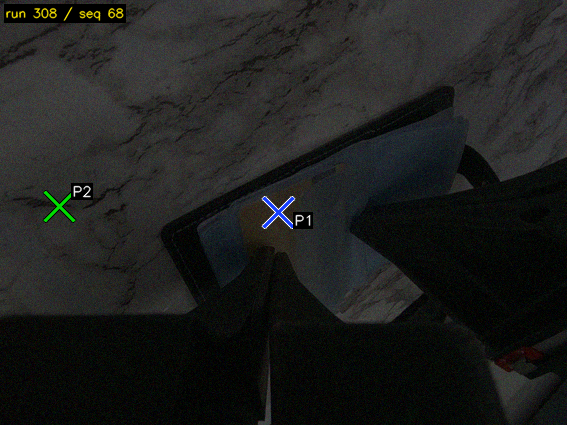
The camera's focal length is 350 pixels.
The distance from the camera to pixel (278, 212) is 14.7 cm.
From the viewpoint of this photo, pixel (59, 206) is 10.1 cm away.
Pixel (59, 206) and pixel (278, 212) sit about 7.9 cm from each other.
